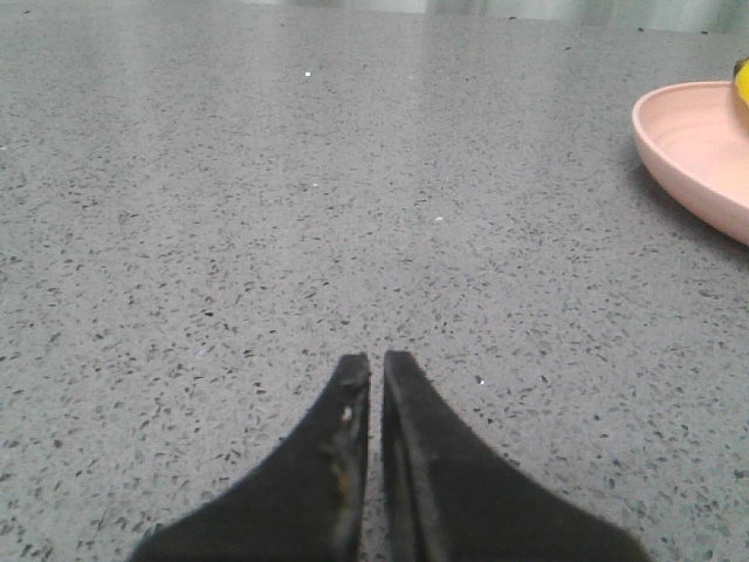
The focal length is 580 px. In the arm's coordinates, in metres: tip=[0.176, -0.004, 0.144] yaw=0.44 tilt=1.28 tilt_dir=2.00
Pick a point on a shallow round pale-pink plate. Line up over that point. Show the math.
Shallow round pale-pink plate: at (691, 125)
Where the gripper would land: (355, 524)
Offset right in the image: about 0.189 m
Offset up in the image: about 0.248 m
Image right, in the arm's axes = (cos(yaw), sin(yaw)) = (cos(0.44), sin(0.44)) = (0.905, 0.426)
Image up, in the arm's axes = (-sin(yaw), cos(yaw)) = (-0.426, 0.905)
Move = offset right * image right + offset up * image up = 0.189 * (0.905, 0.426) + 0.248 * (-0.426, 0.905) = (0.065, 0.305) m
Target = tip + move = (0.176, -0.004) + (0.065, 0.305) = (0.241, 0.301) m
Length of the move = sqrt(0.065^2 + 0.305^2) = 0.312 m
Lined up to begin with (within 0.02 m)? 0.312 >= 0.02, so no
